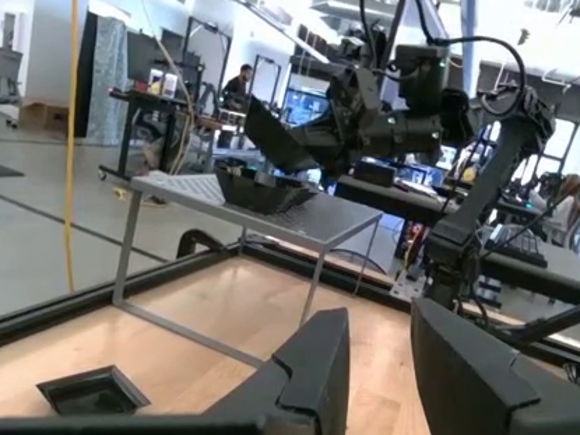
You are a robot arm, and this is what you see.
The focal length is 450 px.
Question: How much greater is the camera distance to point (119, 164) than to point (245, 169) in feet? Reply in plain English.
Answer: That's about 13.7 feet.

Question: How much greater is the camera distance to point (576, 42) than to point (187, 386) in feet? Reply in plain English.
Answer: That's about 11.6 feet.

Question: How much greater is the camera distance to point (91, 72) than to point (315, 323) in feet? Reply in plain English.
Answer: That's about 14.7 feet.

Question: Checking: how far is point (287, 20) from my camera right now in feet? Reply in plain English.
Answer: Its depth is about 15.0 feet.

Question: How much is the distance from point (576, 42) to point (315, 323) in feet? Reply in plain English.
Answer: 16.3 feet

